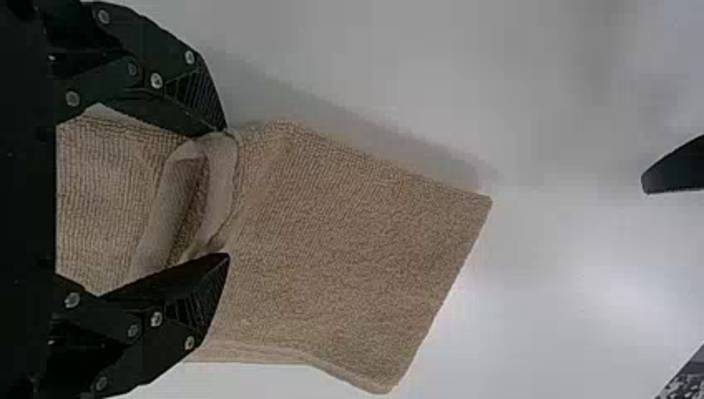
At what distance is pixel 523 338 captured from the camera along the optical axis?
1.114ft

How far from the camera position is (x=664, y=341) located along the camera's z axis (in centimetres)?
39.9

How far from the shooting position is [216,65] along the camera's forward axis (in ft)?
0.592

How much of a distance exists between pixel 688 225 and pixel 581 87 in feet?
0.648

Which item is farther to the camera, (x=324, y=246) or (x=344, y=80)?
(x=324, y=246)

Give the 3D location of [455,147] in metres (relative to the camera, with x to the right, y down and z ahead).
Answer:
(0.063, -0.032, 0.231)

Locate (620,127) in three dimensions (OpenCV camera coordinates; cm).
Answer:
(18.5, -5.0, 25.2)

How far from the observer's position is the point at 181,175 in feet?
0.678

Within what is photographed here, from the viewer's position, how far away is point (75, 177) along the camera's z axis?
0.656ft

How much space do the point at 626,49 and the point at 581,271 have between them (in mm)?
184

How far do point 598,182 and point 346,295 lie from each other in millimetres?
208

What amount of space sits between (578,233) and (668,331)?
22.3 centimetres

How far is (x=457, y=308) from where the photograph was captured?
0.300 metres

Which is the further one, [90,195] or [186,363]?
[186,363]

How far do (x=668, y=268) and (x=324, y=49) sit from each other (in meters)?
0.377

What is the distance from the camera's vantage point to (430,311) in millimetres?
274

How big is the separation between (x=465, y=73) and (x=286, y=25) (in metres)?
0.104

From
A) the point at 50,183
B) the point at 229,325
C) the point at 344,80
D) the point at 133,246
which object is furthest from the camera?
the point at 229,325

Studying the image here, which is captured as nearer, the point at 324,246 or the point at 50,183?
the point at 50,183

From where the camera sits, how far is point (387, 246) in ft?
0.829

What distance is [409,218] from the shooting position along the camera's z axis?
0.246 m

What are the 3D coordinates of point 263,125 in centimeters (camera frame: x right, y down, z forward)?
(-5.1, -3.9, 19.6)

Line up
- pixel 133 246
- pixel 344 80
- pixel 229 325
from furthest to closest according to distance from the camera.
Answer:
pixel 229 325
pixel 133 246
pixel 344 80
